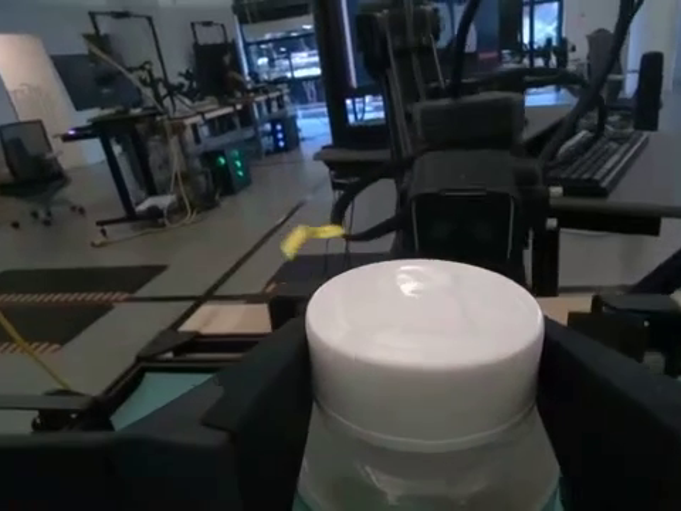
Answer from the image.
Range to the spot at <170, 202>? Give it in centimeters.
~413.9 cm.
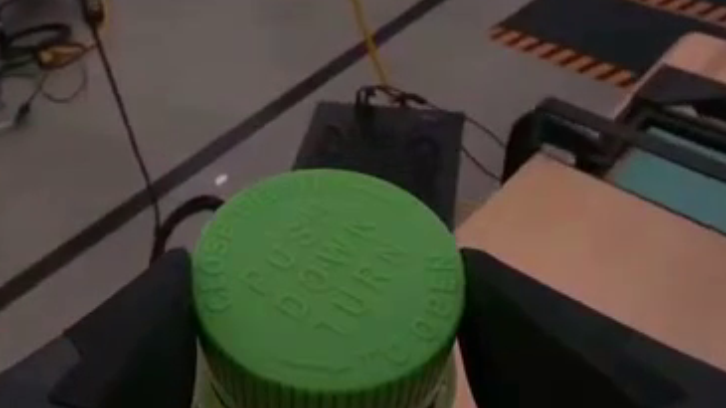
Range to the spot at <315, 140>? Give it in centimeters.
~99.9 cm.
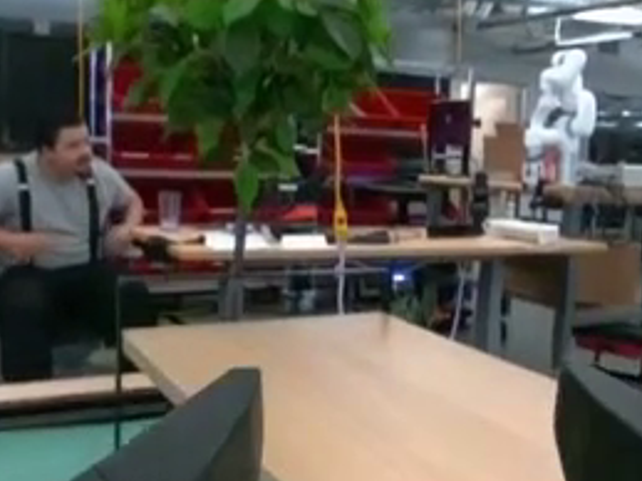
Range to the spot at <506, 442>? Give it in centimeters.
~34.6 cm.
